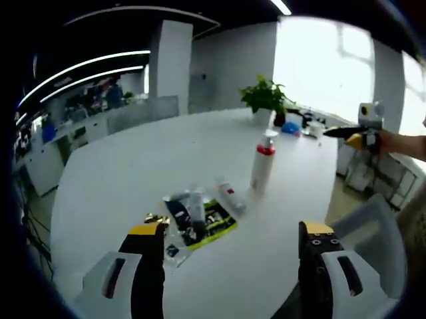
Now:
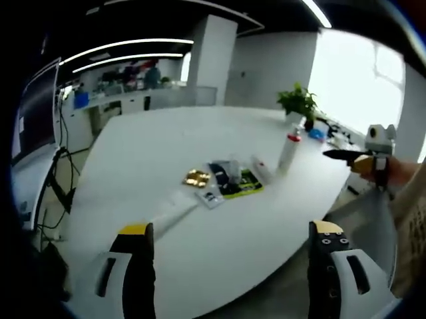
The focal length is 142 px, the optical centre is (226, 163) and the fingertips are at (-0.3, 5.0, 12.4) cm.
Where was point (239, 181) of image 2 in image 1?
[205, 222]
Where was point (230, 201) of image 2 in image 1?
[198, 253]
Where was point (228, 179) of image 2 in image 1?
[190, 222]
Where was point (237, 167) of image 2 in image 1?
[199, 204]
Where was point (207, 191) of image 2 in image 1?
[168, 243]
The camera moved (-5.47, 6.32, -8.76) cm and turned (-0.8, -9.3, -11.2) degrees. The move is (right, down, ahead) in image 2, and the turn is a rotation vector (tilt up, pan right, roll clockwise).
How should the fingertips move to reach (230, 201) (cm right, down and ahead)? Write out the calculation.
In image 1: (198, 253)
Lens distortion: too large to triangulate
Depth by eye ≈ 31.5 cm
Right of the camera ≈ 0.9 cm
Down from the camera ≈ 8.6 cm
From the fingertips = (right, down, depth) - fingertips = (0.9, 8.6, 31.5) - (-0.3, 5.0, 12.4) = (1.2, 3.6, 19.1) cm
Would closing now pinch that exact spot? no
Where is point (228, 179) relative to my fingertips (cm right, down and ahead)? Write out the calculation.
In image 1: (190, 222)
Lens distortion: too large to triangulate
Depth by eye ≈ 37.5 cm
Right of the camera = (x - centre x) * depth / focal length = (228 - 226) * 37.5 / 142 = 0.5 cm
Down from the camera = (y - centre y) * depth / focal length = (179 - 163) * 37.5 / 142 = 4.2 cm
From the fingertips = (right, down, depth) - fingertips = (0.5, 4.2, 37.5) - (-0.3, 5.0, 12.4) = (0.8, -0.8, 25.1) cm
Would closing now pinch that exact spot? no
